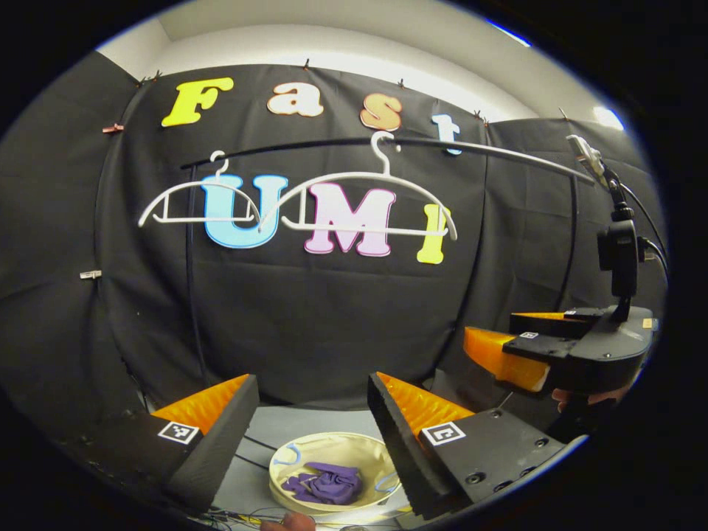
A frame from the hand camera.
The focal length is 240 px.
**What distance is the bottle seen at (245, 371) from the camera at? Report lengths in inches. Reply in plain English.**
I can't tell, because I don't see any bottle.

**Compute the depth of the black rail seen at (470, 147) in camera coordinates. Report lengths in inches. Reply in plain English.**
Looking through the camera, the black rail seen at (470, 147) is about 10.8 inches away.

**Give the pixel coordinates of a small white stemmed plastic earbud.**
I can't see the small white stemmed plastic earbud here.

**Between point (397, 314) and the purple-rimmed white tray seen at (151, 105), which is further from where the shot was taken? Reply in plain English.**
I can't answer that: there isn't a purple-rimmed white tray in the photo.

